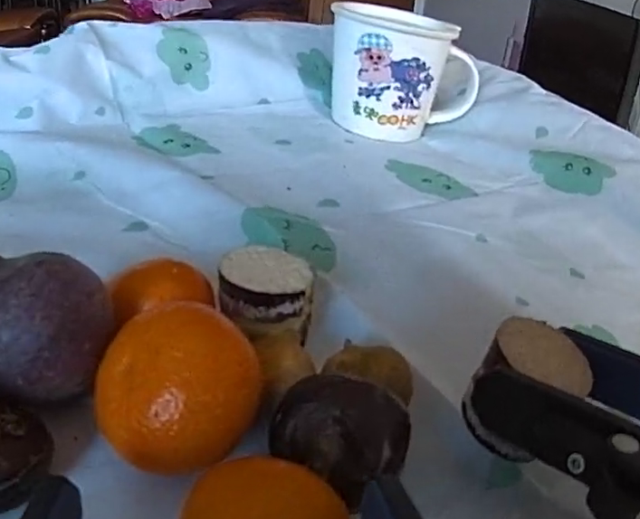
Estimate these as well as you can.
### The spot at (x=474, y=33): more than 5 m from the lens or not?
No

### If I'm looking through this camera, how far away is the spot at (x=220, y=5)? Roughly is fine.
3.26 m

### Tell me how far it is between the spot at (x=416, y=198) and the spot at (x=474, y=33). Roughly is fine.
3.29 m

